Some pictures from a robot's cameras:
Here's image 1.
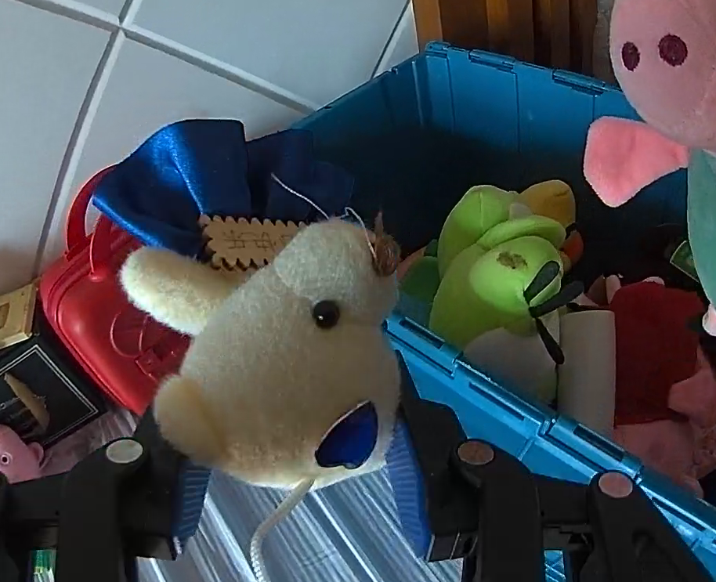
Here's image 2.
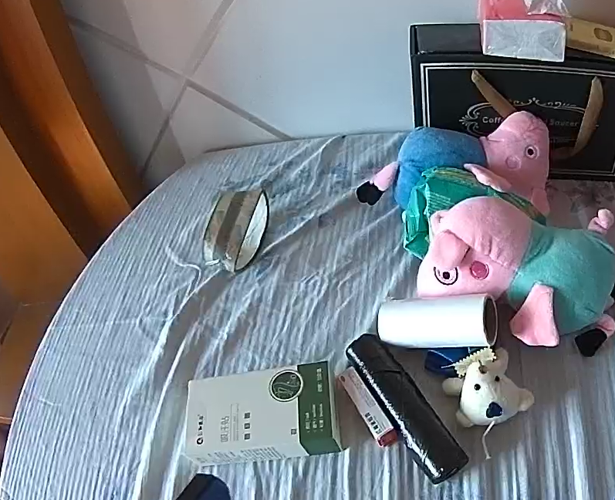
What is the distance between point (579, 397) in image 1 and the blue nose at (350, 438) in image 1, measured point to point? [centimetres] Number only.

28.4

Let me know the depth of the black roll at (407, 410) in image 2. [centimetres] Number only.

37.0

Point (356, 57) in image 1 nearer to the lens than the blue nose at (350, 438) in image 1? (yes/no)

No.

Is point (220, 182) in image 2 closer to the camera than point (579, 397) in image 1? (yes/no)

No.

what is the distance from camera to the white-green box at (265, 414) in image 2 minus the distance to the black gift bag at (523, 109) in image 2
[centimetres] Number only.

-11.0

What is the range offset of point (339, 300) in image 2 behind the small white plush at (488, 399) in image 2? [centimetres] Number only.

15.3

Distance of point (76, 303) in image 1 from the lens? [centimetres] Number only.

44.6

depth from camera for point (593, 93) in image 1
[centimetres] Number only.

46.0

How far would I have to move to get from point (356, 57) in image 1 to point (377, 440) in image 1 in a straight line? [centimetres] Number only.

75.2

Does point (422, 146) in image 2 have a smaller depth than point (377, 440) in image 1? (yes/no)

No.

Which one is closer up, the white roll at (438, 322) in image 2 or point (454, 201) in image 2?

white roll at (438, 322) in image 2

